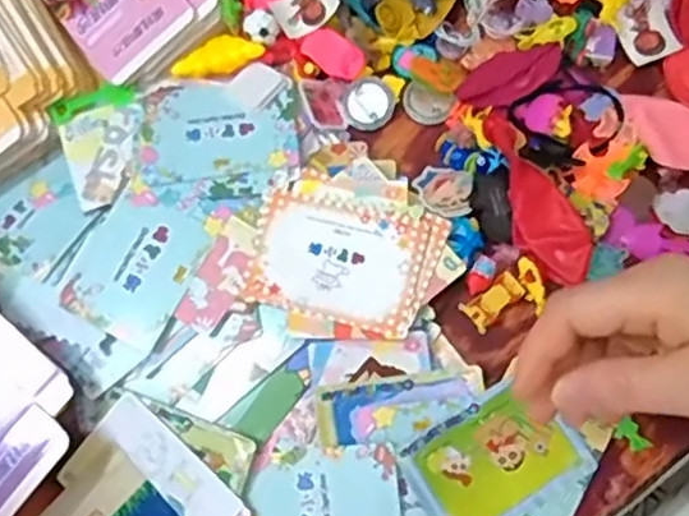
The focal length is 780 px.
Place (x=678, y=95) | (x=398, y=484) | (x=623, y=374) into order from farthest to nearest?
(x=678, y=95)
(x=398, y=484)
(x=623, y=374)

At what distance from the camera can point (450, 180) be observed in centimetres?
43.1

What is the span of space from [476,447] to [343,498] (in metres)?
0.072

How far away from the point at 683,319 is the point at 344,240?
7.24 inches

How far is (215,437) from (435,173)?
0.606ft

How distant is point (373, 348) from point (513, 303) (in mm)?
78

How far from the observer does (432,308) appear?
16.30 inches

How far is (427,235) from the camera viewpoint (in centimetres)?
41.4

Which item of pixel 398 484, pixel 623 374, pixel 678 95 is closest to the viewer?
pixel 623 374

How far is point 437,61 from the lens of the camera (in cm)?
44.9

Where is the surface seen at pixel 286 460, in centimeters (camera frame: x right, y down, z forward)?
(-2.9, 10.3, 39.8)

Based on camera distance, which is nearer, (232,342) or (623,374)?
(623,374)

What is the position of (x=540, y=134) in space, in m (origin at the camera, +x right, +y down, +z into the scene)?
(0.108, -0.068, 0.422)

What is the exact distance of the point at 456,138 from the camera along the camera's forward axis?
0.438 m

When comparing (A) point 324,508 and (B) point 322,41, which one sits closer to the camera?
(A) point 324,508

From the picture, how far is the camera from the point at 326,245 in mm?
415

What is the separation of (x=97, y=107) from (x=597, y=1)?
29.8 centimetres

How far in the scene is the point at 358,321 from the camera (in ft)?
1.321

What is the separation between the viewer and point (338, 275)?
410mm

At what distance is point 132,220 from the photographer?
431mm

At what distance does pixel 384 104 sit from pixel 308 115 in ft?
0.148

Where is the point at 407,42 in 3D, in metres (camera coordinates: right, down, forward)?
(0.037, -0.126, 0.454)
